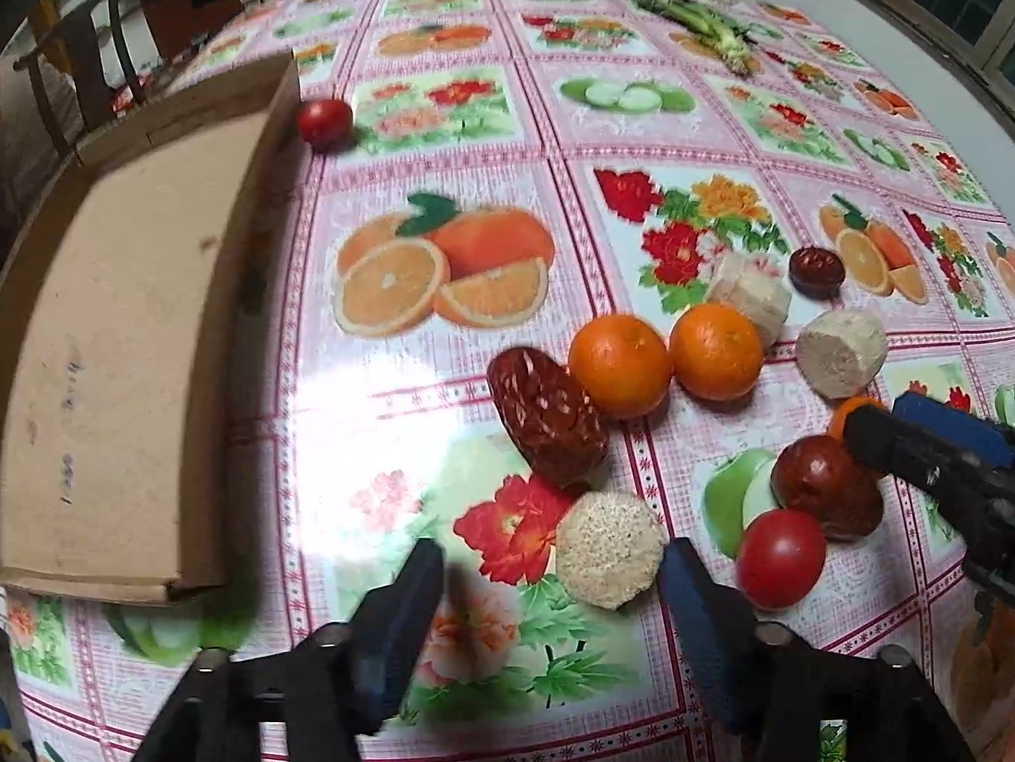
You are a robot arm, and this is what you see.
Input: Suppose the tomato at x=781, y=560 stays put and the big red date at x=547, y=415 gets nudged away from it. Seen from the camera, does the big red date at x=547, y=415 slide right or left?
Output: Left.
Input: If the tomato at x=781, y=560 drifted to the right in the image, would it gain clearance from the big red date at x=547, y=415?
Output: Yes.
